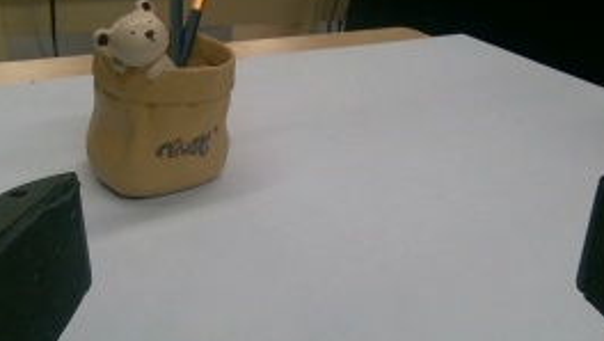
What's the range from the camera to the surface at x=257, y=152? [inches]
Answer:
About 13.8 in
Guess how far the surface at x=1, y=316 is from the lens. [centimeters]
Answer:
About 6.2 cm
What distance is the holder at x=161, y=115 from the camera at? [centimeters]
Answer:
About 25.5 cm
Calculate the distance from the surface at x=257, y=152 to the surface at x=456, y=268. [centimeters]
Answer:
About 15.4 cm
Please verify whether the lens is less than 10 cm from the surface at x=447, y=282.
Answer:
Nope
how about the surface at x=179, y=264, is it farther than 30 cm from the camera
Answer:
Nope
